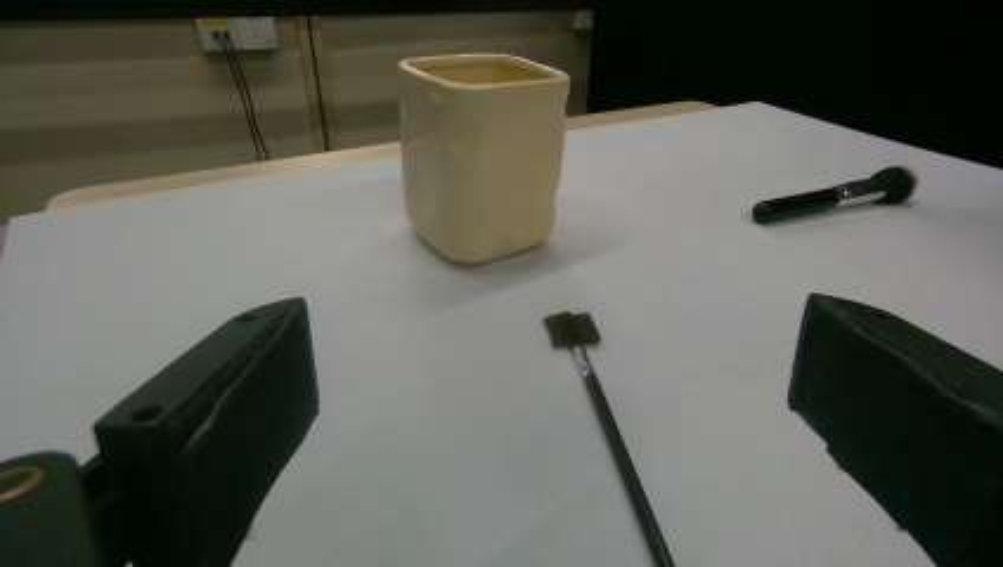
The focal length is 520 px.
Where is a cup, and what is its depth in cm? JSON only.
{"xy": [481, 100], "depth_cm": 25.7}
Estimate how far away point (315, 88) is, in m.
1.409
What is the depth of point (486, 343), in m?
0.260
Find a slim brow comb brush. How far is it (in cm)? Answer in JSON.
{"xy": [573, 329], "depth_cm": 27.1}
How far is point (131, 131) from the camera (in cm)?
121.2
